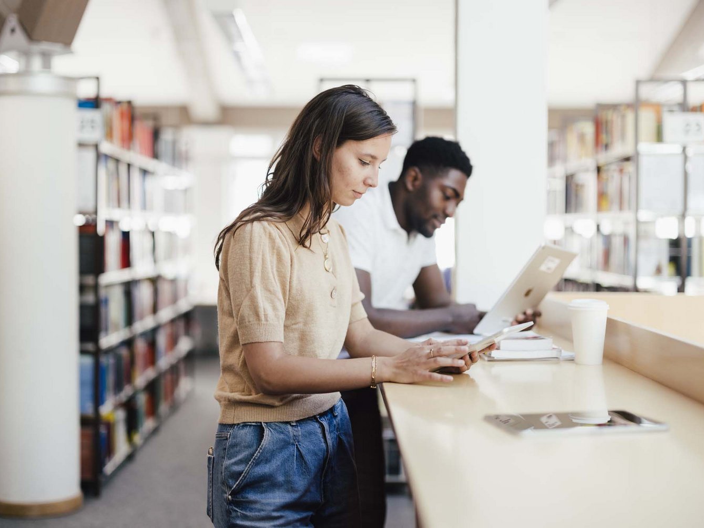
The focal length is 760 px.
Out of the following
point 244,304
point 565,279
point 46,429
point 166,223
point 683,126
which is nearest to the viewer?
point 244,304

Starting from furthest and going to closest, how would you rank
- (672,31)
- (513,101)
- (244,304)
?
(672,31)
(513,101)
(244,304)

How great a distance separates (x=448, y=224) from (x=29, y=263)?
6.37 meters

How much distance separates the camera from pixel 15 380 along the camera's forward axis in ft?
10.4

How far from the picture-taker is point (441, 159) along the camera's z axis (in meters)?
2.32

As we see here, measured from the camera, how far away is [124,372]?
13.7 feet

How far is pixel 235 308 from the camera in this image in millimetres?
1302

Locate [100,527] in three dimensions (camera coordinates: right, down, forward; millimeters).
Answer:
(-1083, 1133, 3268)

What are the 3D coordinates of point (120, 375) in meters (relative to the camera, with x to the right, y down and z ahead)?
(-1.26, 0.61, 4.12)

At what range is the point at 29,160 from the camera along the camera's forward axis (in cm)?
316

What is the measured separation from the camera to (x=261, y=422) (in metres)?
1.36

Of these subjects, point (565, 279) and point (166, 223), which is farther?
point (565, 279)

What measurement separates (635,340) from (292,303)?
2.66ft

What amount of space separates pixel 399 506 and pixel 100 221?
2.01 metres

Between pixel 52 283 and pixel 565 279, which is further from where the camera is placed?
pixel 565 279

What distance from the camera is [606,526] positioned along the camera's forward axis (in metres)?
0.80

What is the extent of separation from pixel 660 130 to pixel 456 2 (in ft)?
7.74

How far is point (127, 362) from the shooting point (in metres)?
4.23

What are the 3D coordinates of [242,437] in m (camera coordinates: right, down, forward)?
(-0.19, 0.31, 1.35)

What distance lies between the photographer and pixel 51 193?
3199 millimetres

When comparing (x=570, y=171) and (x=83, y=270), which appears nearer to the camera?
(x=83, y=270)

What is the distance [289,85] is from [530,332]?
762 centimetres

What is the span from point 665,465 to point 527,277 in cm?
115
